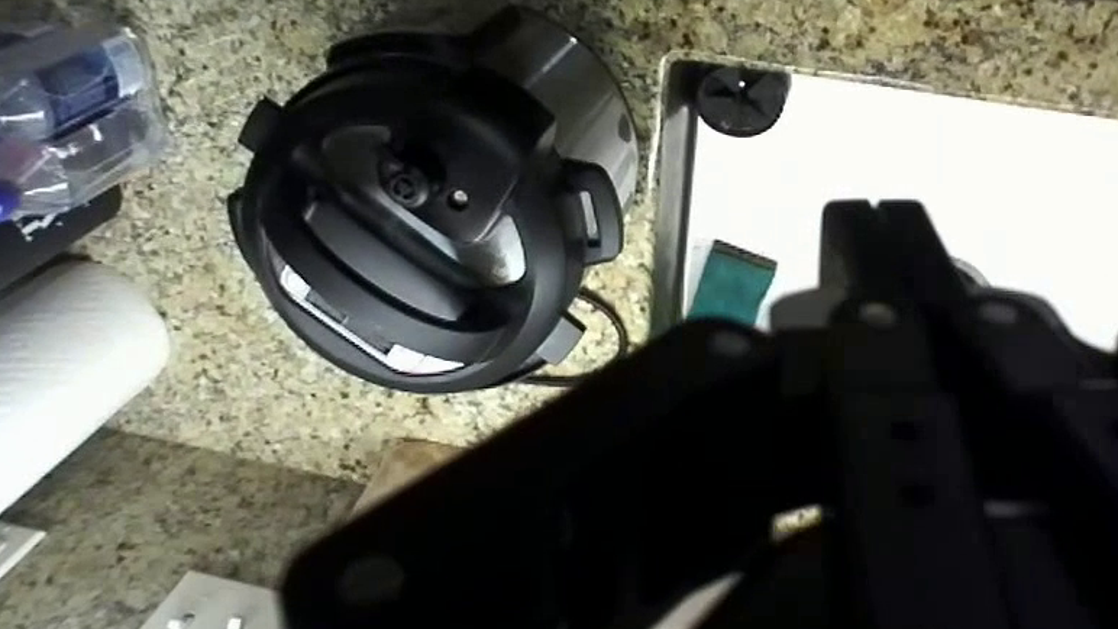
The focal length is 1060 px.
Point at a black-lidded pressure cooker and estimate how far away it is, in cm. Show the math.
Position in the image: (427, 203)
Opposite edges: (404, 32), (472, 389)
Span in pixels = √((472 − 404)² + (389 − 32)²) = 363 px
True span ≈ 23.7 cm
Depth = focal length × true span / span in pixels = 1060 × 23.7 / 363 = 69.2 cm
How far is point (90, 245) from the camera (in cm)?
105.1
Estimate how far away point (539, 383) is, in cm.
94.5
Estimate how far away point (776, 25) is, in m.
0.790
